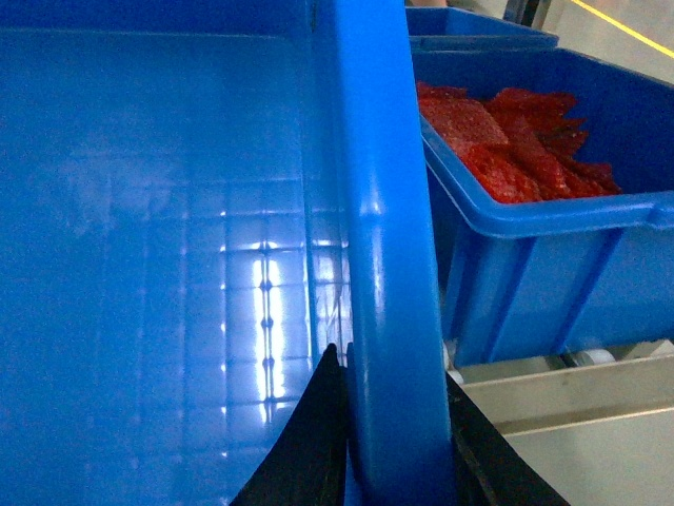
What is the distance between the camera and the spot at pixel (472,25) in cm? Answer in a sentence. The z-distance from the camera to the spot at pixel (472,25) is 96 centimeters.
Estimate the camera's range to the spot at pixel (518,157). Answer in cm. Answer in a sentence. The camera sees the spot at pixel (518,157) at a depth of 55 centimeters.
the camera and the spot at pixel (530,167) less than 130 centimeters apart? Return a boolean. true
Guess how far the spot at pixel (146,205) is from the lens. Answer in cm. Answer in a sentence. The spot at pixel (146,205) is at a depth of 23 centimeters.
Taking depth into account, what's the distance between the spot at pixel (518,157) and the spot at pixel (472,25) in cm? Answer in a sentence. From the spot at pixel (518,157) to the spot at pixel (472,25) it is 58 centimeters.
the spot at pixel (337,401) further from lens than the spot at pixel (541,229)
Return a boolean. false
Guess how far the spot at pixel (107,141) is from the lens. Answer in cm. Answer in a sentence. In camera coordinates, the spot at pixel (107,141) has a depth of 24 centimeters.
